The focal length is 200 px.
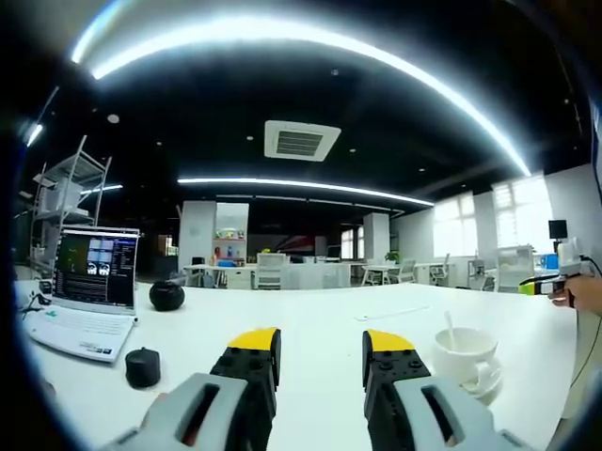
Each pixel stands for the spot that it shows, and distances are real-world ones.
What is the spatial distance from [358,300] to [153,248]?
5.557 m

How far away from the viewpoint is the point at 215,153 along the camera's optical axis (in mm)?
2754

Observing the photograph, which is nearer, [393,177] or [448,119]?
[448,119]

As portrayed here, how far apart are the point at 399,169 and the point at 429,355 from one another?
143.19 inches

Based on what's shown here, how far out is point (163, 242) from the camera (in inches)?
168.16

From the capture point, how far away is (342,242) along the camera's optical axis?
553.8cm

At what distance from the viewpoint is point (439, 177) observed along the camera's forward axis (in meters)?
3.358

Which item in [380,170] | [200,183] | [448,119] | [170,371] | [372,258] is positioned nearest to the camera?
[170,371]

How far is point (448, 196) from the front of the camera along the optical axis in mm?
4345

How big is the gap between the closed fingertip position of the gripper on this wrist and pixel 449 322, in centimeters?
25.7

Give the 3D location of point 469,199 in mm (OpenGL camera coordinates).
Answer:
(3753, 940, -3675)

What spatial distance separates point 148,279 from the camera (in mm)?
3710

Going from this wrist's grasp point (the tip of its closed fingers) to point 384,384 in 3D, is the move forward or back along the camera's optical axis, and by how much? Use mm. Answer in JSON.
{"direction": "back", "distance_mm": 69}

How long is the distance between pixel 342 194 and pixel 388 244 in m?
2.121

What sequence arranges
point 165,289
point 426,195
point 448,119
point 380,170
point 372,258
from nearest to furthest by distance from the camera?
1. point 165,289
2. point 448,119
3. point 380,170
4. point 426,195
5. point 372,258

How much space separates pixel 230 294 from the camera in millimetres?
867

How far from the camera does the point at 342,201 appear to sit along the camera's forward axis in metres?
5.338

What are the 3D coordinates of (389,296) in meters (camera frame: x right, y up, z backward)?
(0.361, -0.281, -0.884)

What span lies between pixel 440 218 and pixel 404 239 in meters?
1.455

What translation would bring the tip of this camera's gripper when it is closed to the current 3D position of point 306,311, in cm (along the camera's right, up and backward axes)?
(-2.9, -20.7, -54.1)

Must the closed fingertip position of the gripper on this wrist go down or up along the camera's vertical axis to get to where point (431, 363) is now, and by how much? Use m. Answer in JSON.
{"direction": "down", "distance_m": 0.168}

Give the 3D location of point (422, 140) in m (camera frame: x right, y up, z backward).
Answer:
(1.571, 1.430, -2.332)

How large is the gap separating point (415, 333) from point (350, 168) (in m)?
3.406

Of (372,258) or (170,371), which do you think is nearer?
(170,371)

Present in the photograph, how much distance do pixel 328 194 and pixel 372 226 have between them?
5.387ft

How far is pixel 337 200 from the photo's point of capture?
5275 millimetres

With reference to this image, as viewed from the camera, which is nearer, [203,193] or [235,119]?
[235,119]
